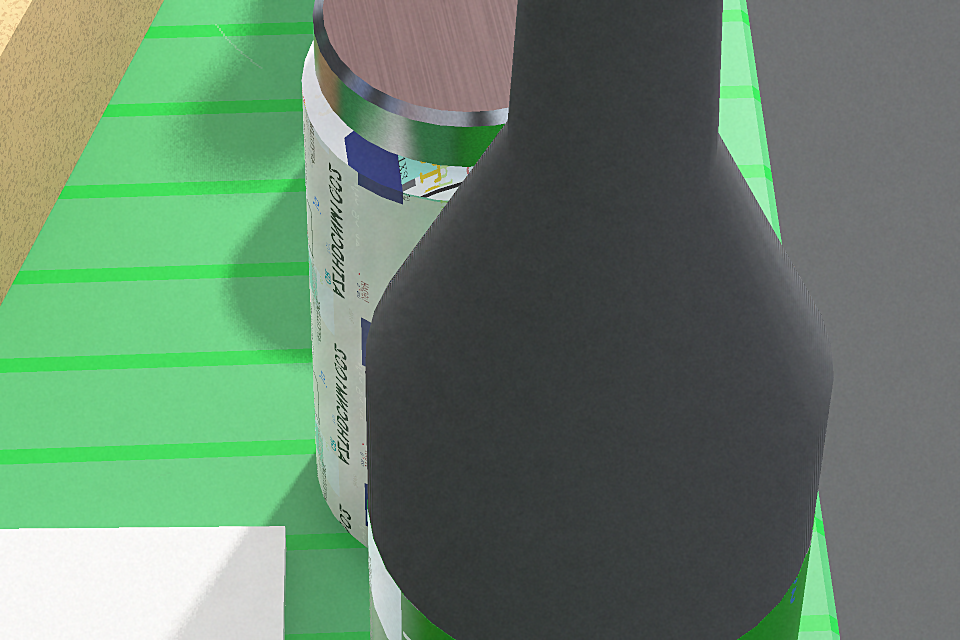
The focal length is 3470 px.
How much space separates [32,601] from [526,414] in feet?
0.807

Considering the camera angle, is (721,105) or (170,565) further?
(721,105)

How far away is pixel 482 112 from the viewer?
2.143ft

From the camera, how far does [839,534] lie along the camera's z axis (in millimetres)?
1792

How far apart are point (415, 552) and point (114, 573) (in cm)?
20.4

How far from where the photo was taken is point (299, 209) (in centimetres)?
83.5

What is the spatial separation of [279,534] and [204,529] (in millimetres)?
17

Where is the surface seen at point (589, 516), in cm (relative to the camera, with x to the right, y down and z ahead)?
(1.7, 3.0, 53.5)

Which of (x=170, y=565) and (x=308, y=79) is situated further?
(x=170, y=565)

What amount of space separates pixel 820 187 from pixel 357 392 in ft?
4.105

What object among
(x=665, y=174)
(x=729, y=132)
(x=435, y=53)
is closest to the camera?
(x=665, y=174)

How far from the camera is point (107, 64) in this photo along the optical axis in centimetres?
84.7

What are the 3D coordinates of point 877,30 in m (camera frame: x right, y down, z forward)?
(0.233, -0.170, 2.034)

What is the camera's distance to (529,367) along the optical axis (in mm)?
527

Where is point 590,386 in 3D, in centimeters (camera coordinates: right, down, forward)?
(1.7, 1.0, 52.5)

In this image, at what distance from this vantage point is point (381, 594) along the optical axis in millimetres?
588

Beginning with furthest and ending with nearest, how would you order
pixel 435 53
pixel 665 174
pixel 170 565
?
1. pixel 170 565
2. pixel 435 53
3. pixel 665 174

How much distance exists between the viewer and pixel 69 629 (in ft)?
2.439

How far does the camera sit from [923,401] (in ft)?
6.072

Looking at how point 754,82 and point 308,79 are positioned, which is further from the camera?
point 754,82

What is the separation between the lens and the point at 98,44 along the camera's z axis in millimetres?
837

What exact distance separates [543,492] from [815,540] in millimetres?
247

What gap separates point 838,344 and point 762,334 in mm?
1349
